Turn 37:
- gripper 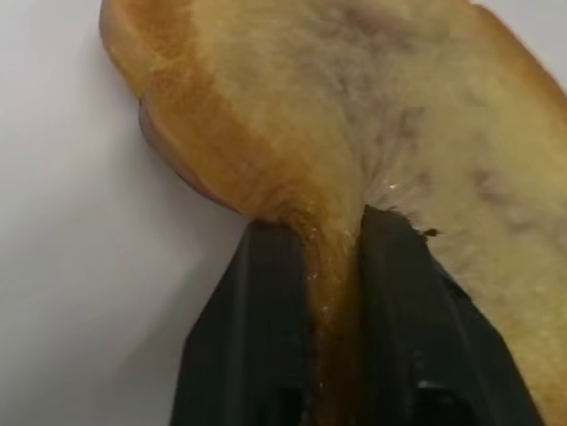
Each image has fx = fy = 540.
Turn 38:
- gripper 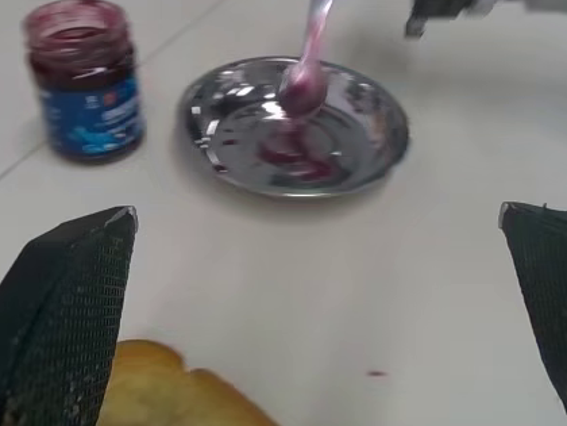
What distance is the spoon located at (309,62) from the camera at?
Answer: 34.7 centimetres
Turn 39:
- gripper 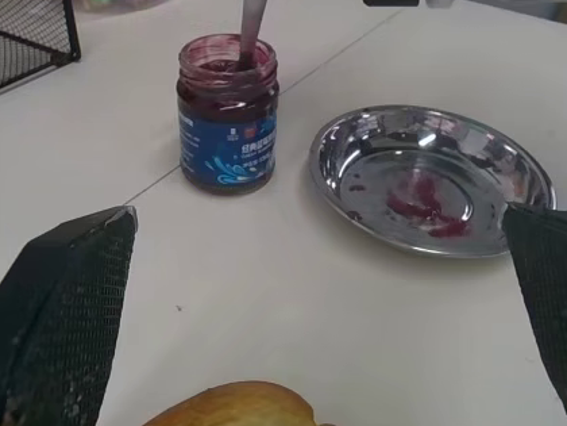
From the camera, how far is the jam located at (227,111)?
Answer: 28.4 centimetres
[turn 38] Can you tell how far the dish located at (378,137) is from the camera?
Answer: 33.5 centimetres
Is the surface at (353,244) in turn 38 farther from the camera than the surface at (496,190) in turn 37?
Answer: yes
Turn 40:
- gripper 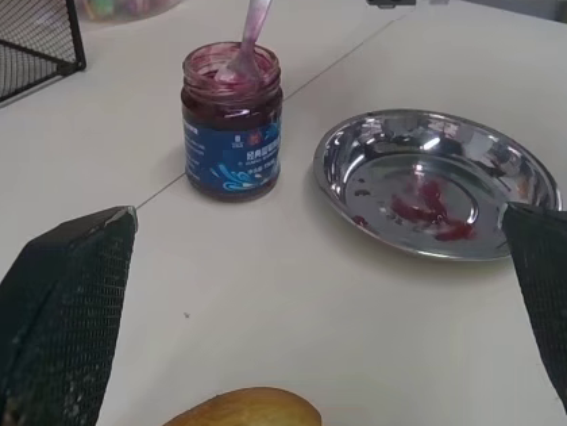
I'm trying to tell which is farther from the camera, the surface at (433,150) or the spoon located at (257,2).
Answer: the surface at (433,150)
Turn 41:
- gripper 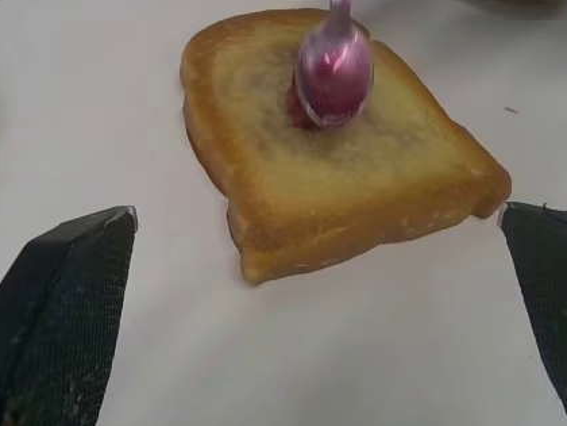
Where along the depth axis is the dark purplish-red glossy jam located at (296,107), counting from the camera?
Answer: 22.8 centimetres
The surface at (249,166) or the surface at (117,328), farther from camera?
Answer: the surface at (249,166)
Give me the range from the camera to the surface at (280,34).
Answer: 26.1 centimetres
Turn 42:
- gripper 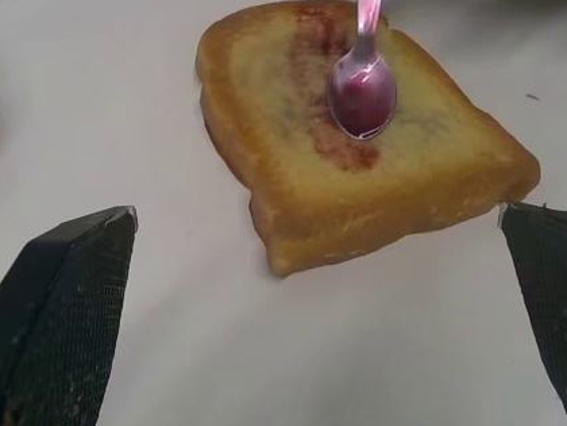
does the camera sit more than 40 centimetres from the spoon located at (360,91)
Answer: no
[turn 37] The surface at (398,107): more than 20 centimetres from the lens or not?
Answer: no
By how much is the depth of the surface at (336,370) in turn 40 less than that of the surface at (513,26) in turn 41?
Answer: 7.8 centimetres
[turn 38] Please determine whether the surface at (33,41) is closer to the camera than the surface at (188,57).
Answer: yes
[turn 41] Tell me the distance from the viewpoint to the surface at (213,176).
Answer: 21.4 centimetres
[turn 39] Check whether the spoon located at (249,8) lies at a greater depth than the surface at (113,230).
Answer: yes
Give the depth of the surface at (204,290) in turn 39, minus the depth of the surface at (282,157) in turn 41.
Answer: 6.1 centimetres
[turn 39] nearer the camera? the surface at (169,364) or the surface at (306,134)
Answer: the surface at (169,364)
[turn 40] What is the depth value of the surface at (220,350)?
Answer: 24.9 centimetres
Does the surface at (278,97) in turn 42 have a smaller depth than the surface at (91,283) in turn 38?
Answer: no
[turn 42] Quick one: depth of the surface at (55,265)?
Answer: 7.2 centimetres
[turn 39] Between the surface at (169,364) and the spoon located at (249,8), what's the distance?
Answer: 18.6 centimetres
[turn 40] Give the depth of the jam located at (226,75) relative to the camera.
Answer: 28.9 centimetres
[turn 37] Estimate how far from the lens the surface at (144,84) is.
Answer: 10.1 centimetres
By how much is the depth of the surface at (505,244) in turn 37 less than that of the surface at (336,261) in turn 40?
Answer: 18.7 centimetres
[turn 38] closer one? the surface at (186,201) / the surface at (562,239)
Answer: the surface at (562,239)
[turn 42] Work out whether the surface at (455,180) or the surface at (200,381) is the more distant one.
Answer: the surface at (455,180)
